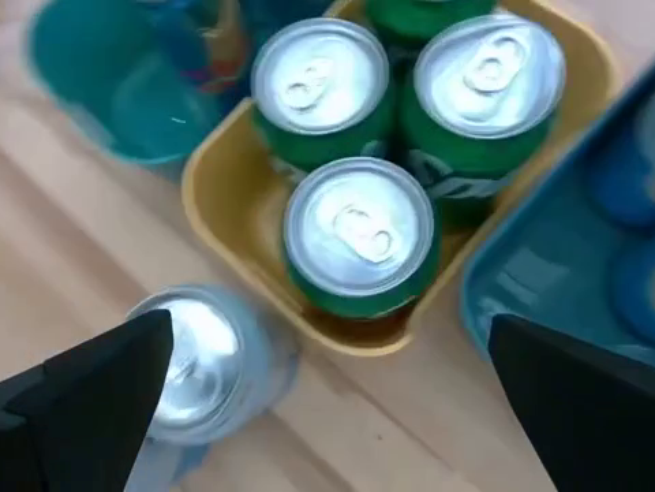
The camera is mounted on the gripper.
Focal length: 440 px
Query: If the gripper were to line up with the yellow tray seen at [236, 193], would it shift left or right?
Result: left
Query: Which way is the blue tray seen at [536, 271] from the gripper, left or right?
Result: right
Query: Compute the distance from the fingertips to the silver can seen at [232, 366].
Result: ~6.3 centimetres
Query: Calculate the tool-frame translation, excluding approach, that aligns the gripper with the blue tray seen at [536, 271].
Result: 13.8 centimetres to the right, then 4.9 centimetres down
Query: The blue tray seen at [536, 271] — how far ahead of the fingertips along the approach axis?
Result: ~14.8 centimetres
